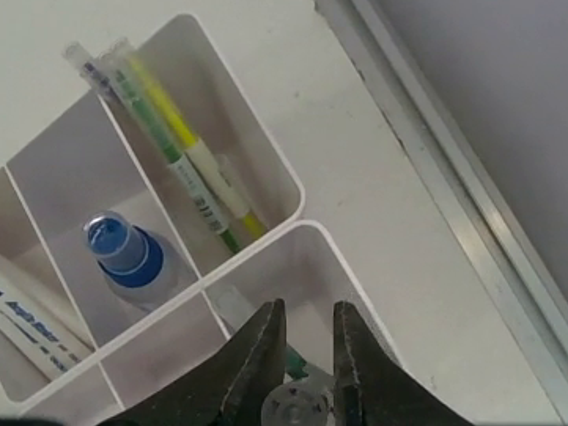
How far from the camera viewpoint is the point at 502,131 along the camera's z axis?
1.208 ft

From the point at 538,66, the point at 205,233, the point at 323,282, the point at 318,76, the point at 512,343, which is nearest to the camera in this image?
the point at 323,282

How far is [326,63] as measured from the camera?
1.273 feet

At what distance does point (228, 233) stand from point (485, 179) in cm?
18.2

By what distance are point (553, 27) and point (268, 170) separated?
15.3 centimetres

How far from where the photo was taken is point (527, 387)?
12.95 inches

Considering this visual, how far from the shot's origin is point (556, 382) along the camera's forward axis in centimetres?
33.4

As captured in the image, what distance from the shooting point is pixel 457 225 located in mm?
367

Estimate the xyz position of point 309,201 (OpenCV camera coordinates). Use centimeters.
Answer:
(1.5, -0.6, 36.3)

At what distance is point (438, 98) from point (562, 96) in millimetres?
116

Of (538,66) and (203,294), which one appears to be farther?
(538,66)

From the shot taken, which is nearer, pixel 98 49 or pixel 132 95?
pixel 132 95

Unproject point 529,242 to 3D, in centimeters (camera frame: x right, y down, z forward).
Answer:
(15.5, 1.9, 37.7)

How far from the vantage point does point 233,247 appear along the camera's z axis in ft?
0.983

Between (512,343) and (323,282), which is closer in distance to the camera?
(323,282)

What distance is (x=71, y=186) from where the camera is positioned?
30.4cm

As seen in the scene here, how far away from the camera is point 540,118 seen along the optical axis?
328 millimetres

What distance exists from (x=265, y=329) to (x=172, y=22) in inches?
6.42

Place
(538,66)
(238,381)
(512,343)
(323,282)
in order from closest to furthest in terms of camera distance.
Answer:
(238,381) → (323,282) → (538,66) → (512,343)

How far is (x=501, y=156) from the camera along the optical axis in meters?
0.383

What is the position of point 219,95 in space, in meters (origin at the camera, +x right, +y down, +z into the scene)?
(-0.028, -0.052, 0.279)

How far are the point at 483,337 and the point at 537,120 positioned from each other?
0.124 meters

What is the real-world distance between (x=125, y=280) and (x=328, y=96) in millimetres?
191
